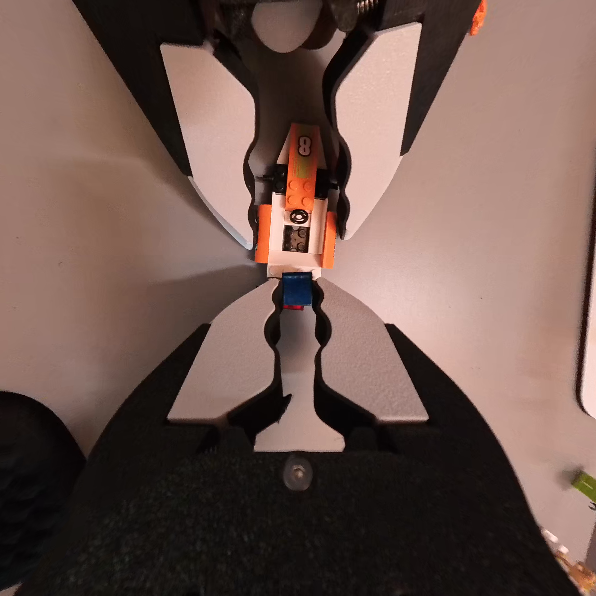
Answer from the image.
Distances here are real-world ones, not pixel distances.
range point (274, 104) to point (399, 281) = 13 cm
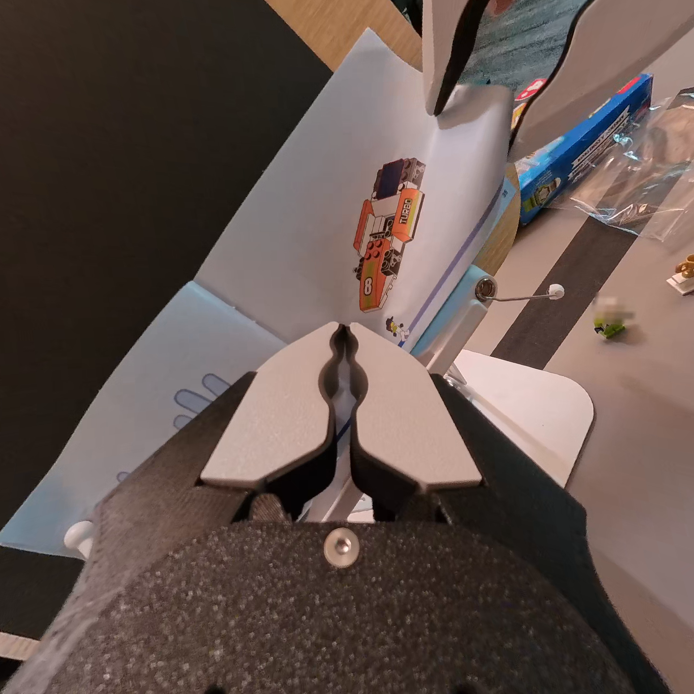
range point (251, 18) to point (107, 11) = 5 cm
